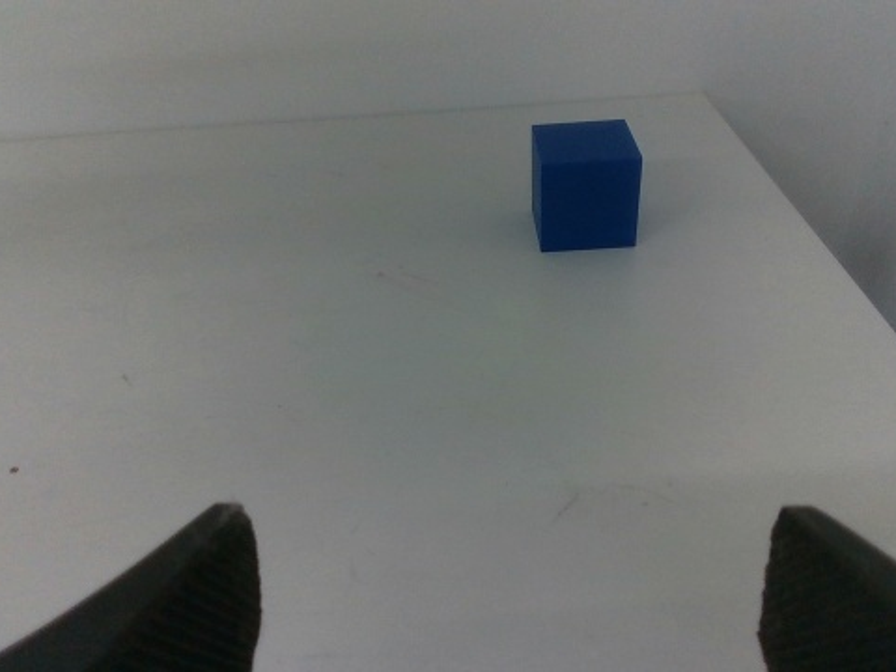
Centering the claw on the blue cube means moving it 52 millimetres to the right and 11 millimetres up.
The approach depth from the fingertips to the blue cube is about 327 millimetres.
